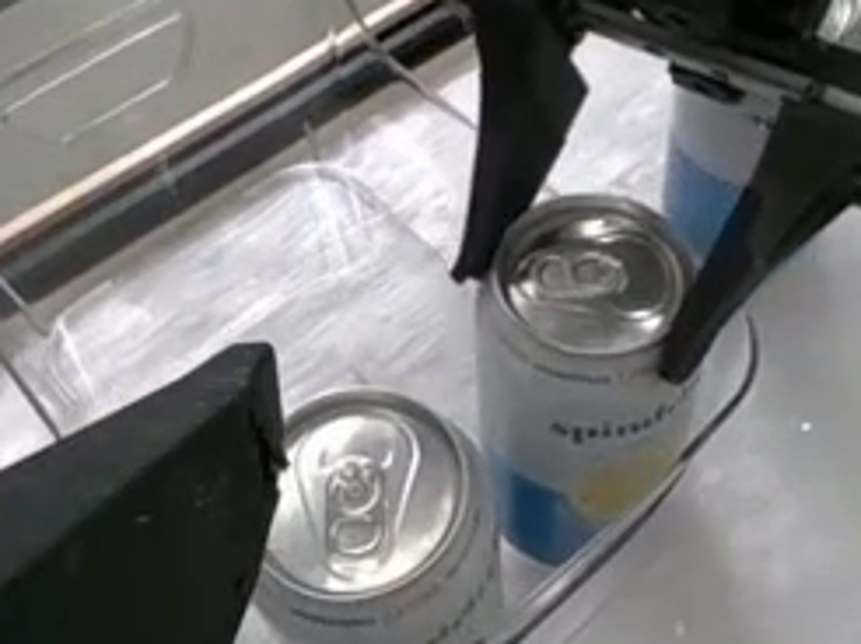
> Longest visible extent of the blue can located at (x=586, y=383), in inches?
4.1
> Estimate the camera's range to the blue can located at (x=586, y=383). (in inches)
11.6
